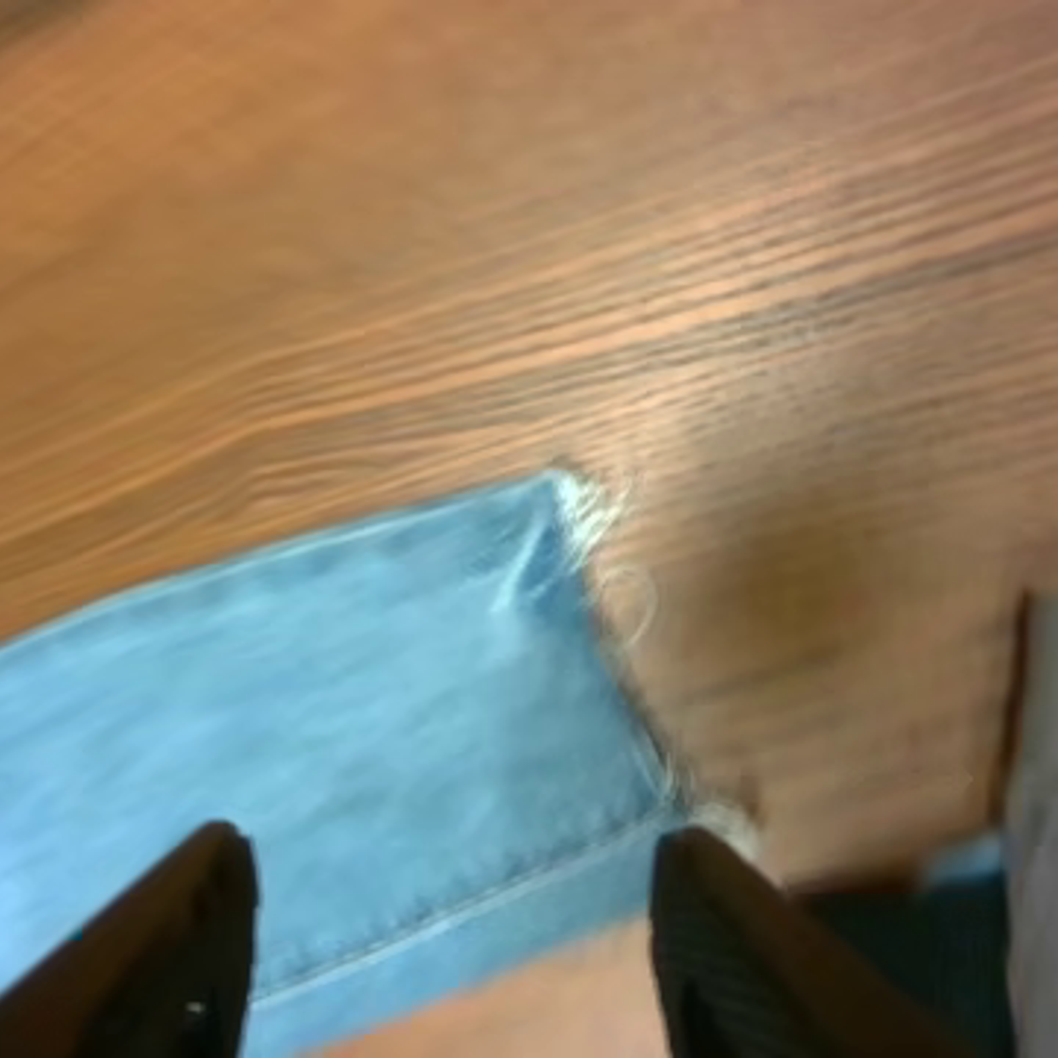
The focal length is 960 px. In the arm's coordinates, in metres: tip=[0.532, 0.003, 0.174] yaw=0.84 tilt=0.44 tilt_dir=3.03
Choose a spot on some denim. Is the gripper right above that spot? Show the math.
Denim: at (345, 692)
Going straight down, the gripper lands at: (622, 608)
Gap right in the image: about -0.083 m
Gap up in the image: about -0.030 m
Image right, in the arm's axes = (cos(yaw), sin(yaw)) = (cos(0.84), sin(0.84)) = (0.667, 0.745)
Image up, in the arm's axes = (-sin(yaw), cos(yaw)) = (-0.745, 0.667)
Move = gap right * image right + gap up * image up = -0.083 * (0.667, 0.745) + (-0.030) * (-0.745, 0.667) = (-0.033, -0.082) m
New position = tip + move = (0.532, 0.003) + (-0.033, -0.082) = (0.499, -0.079) m
Distance to move = sqrt((-0.033)^2 + (-0.082)^2) = 0.088 m
Lined up (within 0.02 m)? 0.088 >= 0.02, so no
